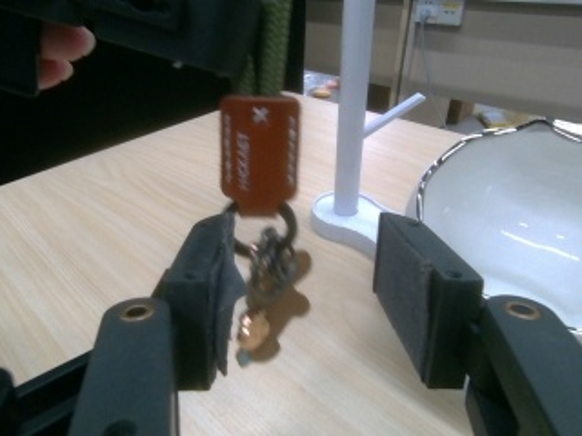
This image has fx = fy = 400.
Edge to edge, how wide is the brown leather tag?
2.3 centimetres.

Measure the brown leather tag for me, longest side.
3.6 centimetres.

